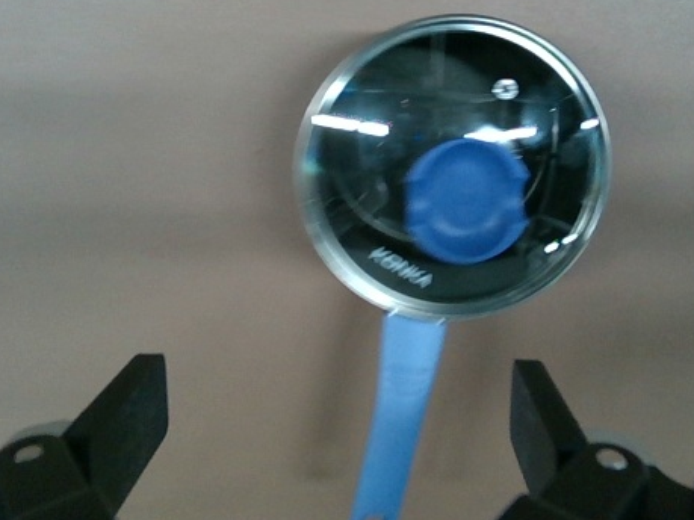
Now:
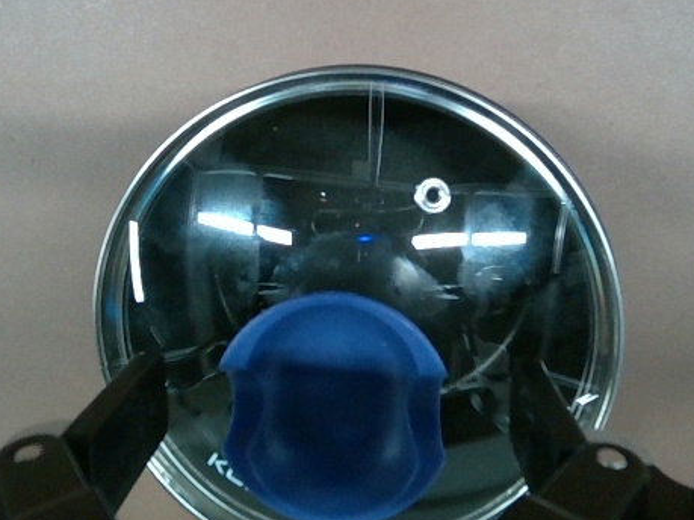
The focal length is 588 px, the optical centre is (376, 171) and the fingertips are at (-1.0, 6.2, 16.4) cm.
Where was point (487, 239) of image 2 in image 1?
[535, 115]
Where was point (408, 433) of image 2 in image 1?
[504, 211]
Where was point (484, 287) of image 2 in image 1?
[534, 142]
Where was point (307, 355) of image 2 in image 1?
[455, 171]
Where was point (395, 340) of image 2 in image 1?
[500, 161]
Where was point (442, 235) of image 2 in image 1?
[507, 114]
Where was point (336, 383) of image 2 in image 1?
[469, 186]
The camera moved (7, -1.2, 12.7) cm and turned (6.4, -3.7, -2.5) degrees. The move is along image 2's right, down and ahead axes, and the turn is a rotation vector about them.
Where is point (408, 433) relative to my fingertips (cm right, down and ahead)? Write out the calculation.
Match in image 1: (504, 211)
Lens distortion: small
With the camera's turn undone = (504, 211) rotated by (-6.4, 3.7, 2.5) degrees = (543, 286)
Parallax in y = 286 − 433 = -147 px
Pixels from centre = 286 − 171 = 115 px
Depth = (focal length × move down − pixels from centre × move ahead) / parallax = (588 × (-1.2) − 115 × 12.7) / (-147) = (-705.6 − 1460.5) / (-147) = -2166.1 / (-147) = 14.7 cm
Right of the camera = (x − centre x) × depth / focal length = (408 − 376) × 14.7 / 588 = 0.8 cm
Down from the camera = (y − centre y) × depth / focal length = (433 − 171) × 14.7 / 588 = 6.5 cm
From the fingertips = (right, down, depth) − fingertips = (0.8, 6.5, 14.7) − (-1.0, 6.2, 16.4) = (1.8, 0.3, -1.7) cm
Between the fingers? yes
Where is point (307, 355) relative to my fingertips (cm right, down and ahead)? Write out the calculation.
Match in image 1: (455, 171)
Lens distortion: small
With the camera's turn undone = (455, 171) rotated by (-6.4, 3.7, 2.5) degrees = (493, 242)
Parallax in x = 493 − 307 = 186 px
Pixels from centre = 493 − 376 = 117 px
Depth = (focal length × move right − pixels from centre × move ahead) / parallax = (588 × 7 − 117 × 12.7) / 186 = (4116 − 1485.9) / 186 = 2630.1 / 186 = 14.1 cm
Right of the camera = (x − centre x) × depth / focal length = (307 − 376) × 14.1 / 588 = -1.7 cm
Down from the camera = (y − centre y) × depth / focal length = (355 − 171) × 14.1 / 588 = 4.4 cm
From the fingertips = (right, down, depth) − fingertips = (-1.7, 4.4, 14.1) − (-1.0, 6.2, 16.4) = (-0.7, -1.8, -2.3) cm
Between the fingers? no
